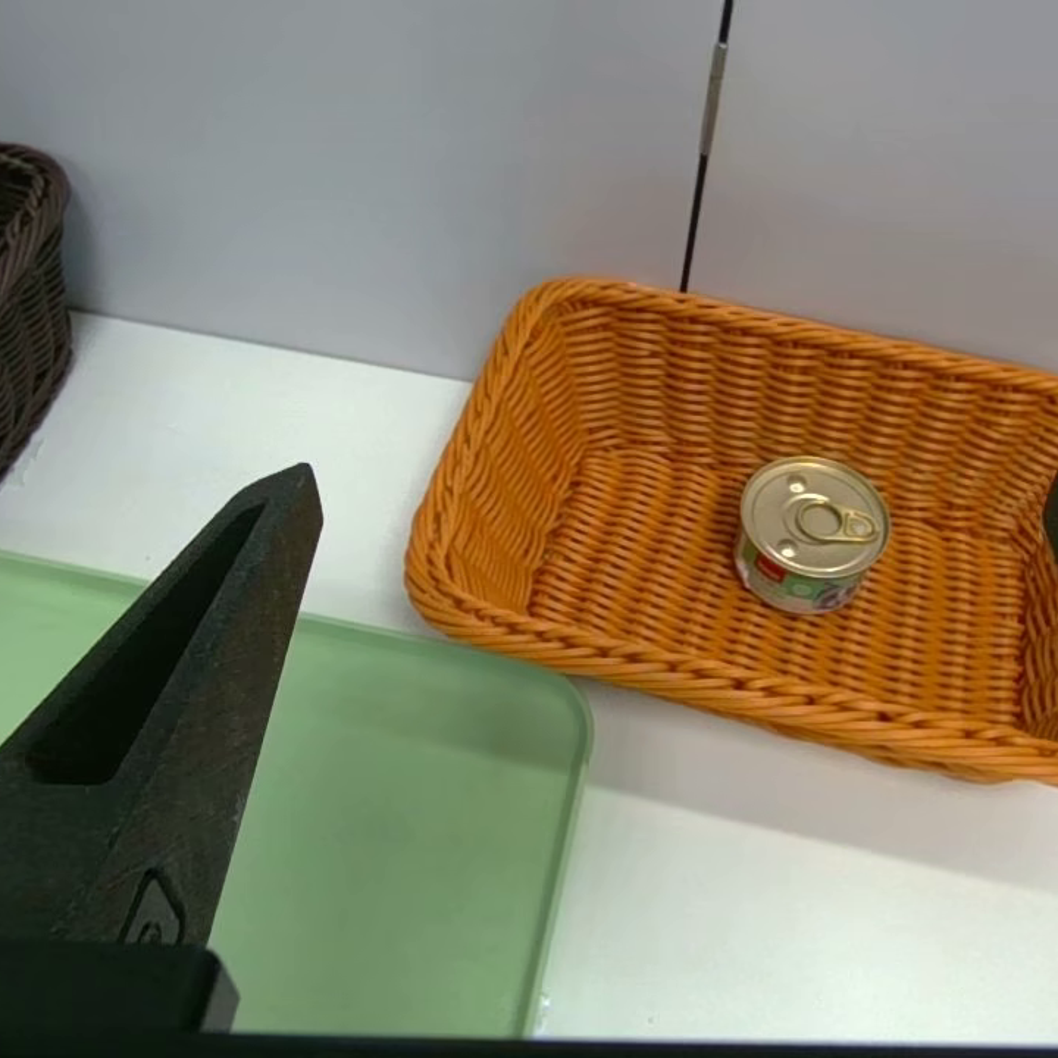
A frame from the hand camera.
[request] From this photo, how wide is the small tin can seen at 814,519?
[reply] 6.3cm
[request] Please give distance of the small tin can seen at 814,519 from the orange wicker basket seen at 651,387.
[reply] 10.5cm
